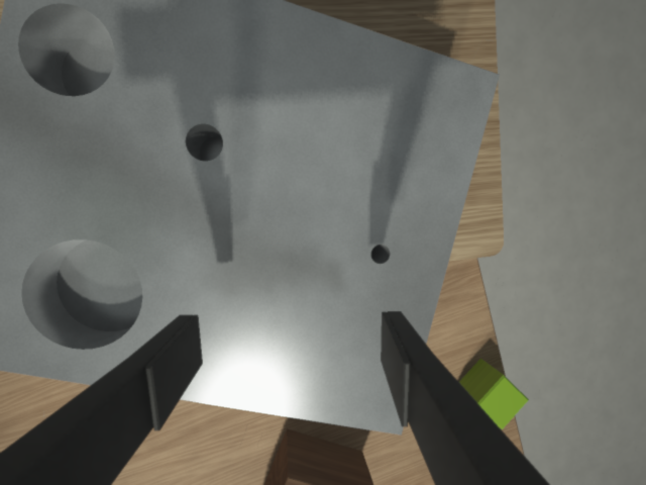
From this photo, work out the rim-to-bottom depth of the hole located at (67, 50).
2.6 cm
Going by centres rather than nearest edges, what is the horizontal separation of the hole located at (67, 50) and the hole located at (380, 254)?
15.7 cm
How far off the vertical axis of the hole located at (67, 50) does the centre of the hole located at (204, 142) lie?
6.3 cm
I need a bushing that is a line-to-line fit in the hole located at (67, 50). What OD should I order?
3.6 cm
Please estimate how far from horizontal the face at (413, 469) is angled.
0 deg
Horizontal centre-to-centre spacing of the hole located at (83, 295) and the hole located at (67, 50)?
10.1 cm
